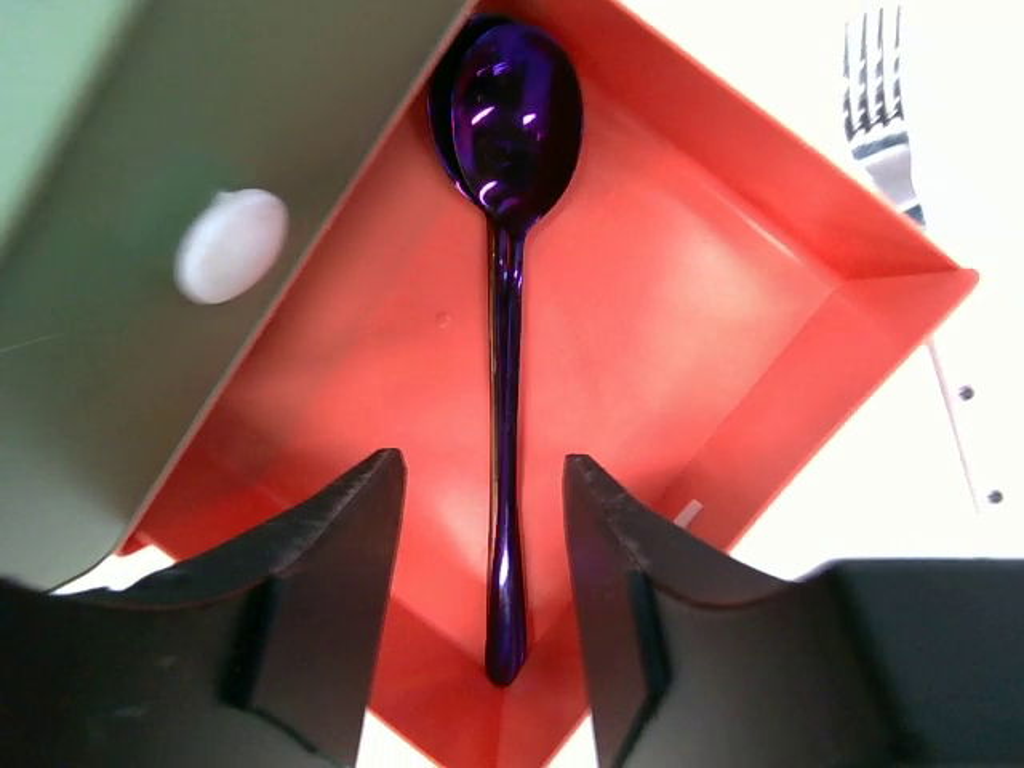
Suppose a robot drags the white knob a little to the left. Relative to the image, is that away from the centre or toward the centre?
away from the centre
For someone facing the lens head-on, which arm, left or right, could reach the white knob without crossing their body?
right
